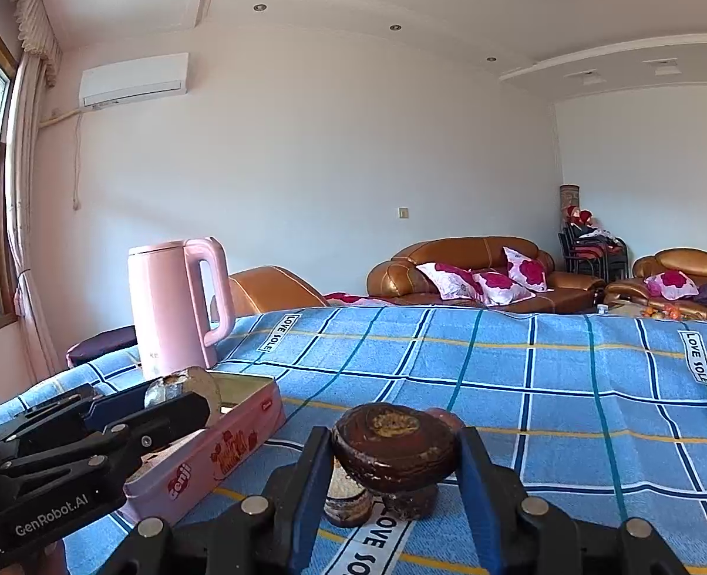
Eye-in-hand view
### How far apart are the surface at column 673, row 468 and the surface at column 478, row 417 in real space, point to point, in cm? No need to be exact. Don't use digits.
Nineteen centimetres

### What distance is the surface at column 478, row 417 from the camera at, in cm? No need to be exact. Don't use digits.
Thirty-one centimetres

### Along the viewing direction, how far away is the surface at column 321, row 360, in cm? No need to be exact. Don't use digits.
Forty-nine centimetres

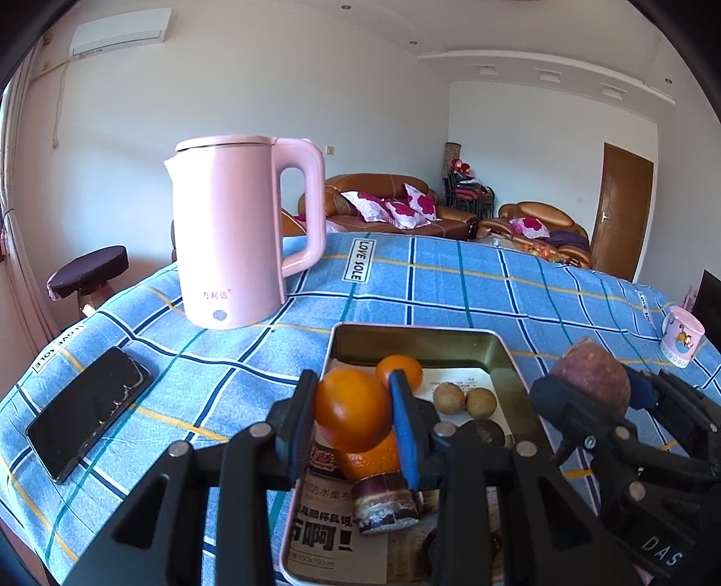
### How far apart are the surface at column 346, row 206 and the surface at column 189, row 129 in real space, point to point, in cm? No need to be exact. Don't use digits.
One hundred fifty-one centimetres

### What distance is the surface at column 150, row 216 from the camera at, in cm? No need to be exact. Don't use digits.
One hundred fifty-five centimetres

### Along the viewing direction, how far away is the surface at column 189, row 129, in cm? No need to be exact. Don't use digits.
One hundred forty-seven centimetres

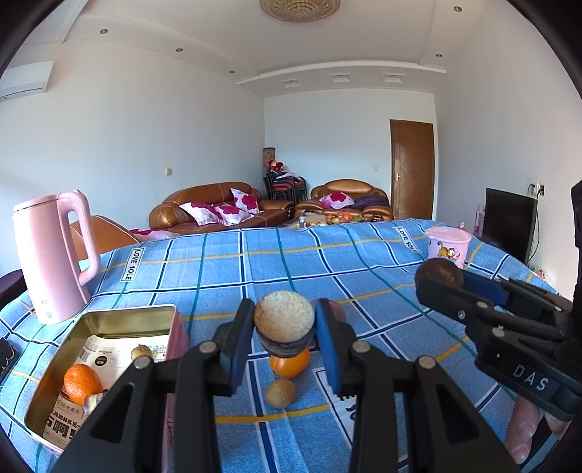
### How far apart are the surface at column 223, row 87 and the surface at column 175, row 172 in real space, point to point, in cm? No need to be exact. Don't use digits.
One hundred eighty-seven centimetres

### What distance is the surface at column 448, row 116 from the camera at, in cm? No need to be exact. Don't use digits.
Two hundred fifty-five centimetres

### Along the viewing direction, how far away is the surface at column 275, row 417, in cm? No need to be exact. Don't use digits.
Fifteen centimetres

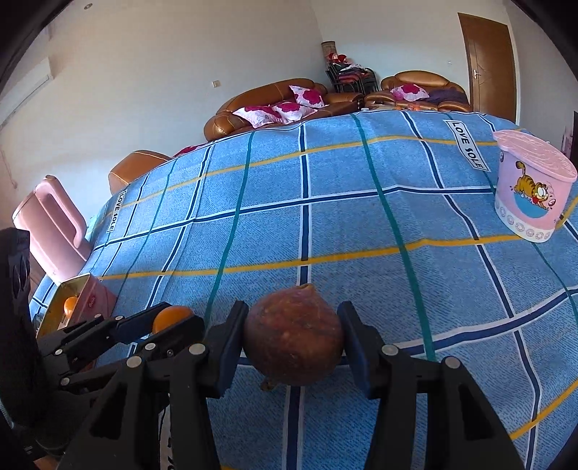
### How far apart are the surface at column 369, row 414 and the surface at column 296, row 87 in real space, point to point, in cm? No need to be exact. Don't use digits.
Three hundred twenty-six centimetres

### What distance is the surface at column 202, row 359 from the camera at, in cm? No need to be exact. Don't use digits.
Seven centimetres

### Along the viewing direction, how far away is the surface at column 330, row 76, in cm? No need to be exact. Don't use digits.
Two hundred ninety-four centimetres

